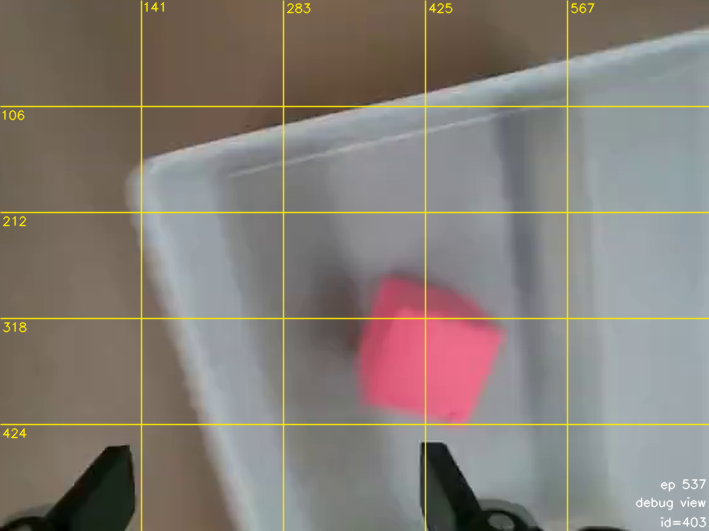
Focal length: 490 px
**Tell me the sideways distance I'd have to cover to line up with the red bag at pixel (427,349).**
7.2 cm to the right.

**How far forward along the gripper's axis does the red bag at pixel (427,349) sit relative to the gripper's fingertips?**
10.5 cm.

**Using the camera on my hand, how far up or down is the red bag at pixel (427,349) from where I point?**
0.4 cm up.

